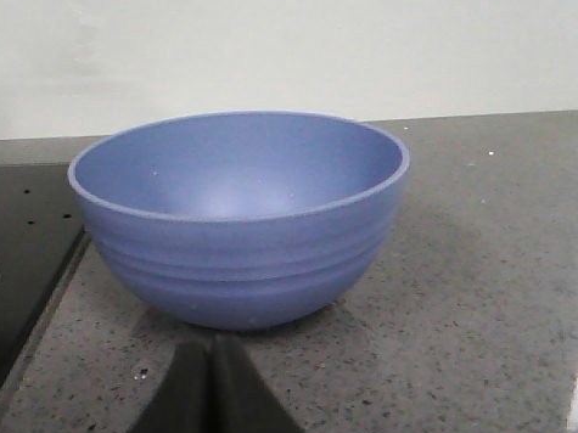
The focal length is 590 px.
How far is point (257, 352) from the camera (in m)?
0.252
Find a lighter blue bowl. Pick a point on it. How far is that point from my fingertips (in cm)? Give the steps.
Where the fingertips would meet: at (216, 382), depth ~ 11.7 cm
Lighter blue bowl: at (239, 220), depth ~ 20.1 cm
Forward = object depth - fingertip depth = 20.1 - 11.7 = 8.4 cm
Right of the fingertips ~ 0.8 cm
Down from the fingertips ~ -3.2 cm
Distance = sqrt(forward**2 + right**2 + down**2) = sqrt(8.4**2 + 0.8**2 + (-3.2)**2) = 9.0 cm
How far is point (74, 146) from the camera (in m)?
0.547
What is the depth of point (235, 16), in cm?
54.9
